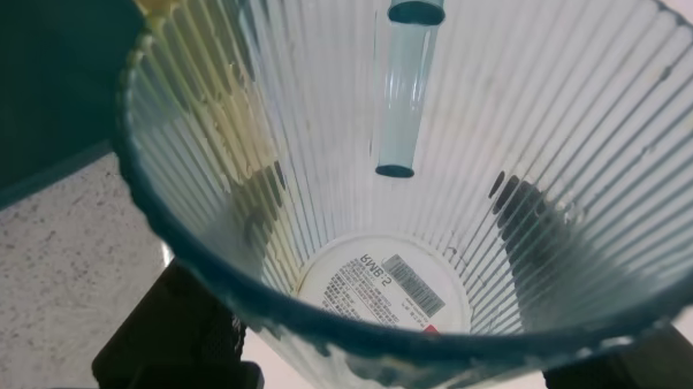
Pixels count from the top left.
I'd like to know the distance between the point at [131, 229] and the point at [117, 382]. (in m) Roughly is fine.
Roughly 0.23 meters.
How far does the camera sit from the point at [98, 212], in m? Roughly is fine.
Roughly 0.22 meters.
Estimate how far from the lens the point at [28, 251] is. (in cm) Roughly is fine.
Roughly 18 centimeters.
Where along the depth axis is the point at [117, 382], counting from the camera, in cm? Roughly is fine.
Roughly 6 centimeters.
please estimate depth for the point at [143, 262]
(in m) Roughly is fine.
Roughly 0.29 meters.
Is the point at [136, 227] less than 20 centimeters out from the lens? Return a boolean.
False
